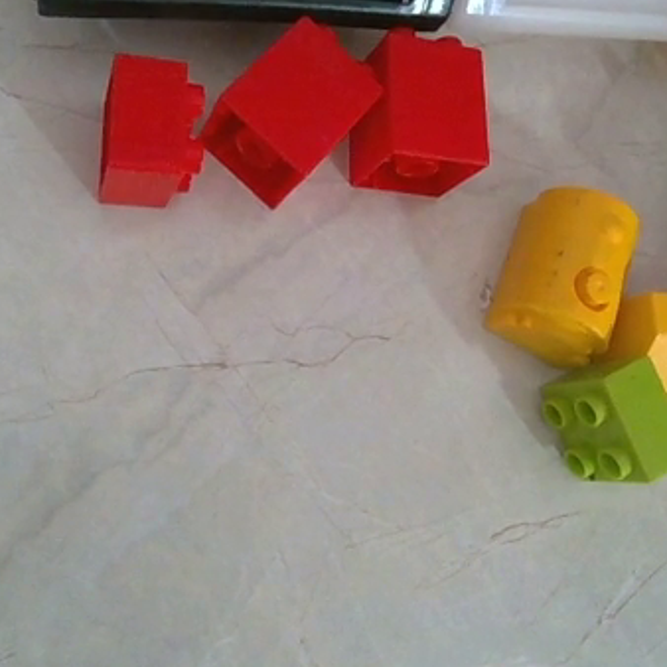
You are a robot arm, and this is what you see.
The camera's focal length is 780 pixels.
Vertically in the frame, which direction is the yellow cylinder from the lime green brick at column 618, row 419: down or up? up
left or right: which way should the yellow cylinder move to be centred horizontally in the shot? left
Looking at this wrist camera image, in which direction, left or right, would the lime green brick at column 618, row 419 have to be shifted to sit in line with the gripper? left
Suppose the gripper extends 20 centimetres forward. Do the fingertips end up beyond the point level with the lime green brick at column 618, row 419? yes
Would moving the gripper ahead by 8.6 centimetres carry its fingertips past the yellow cylinder? no
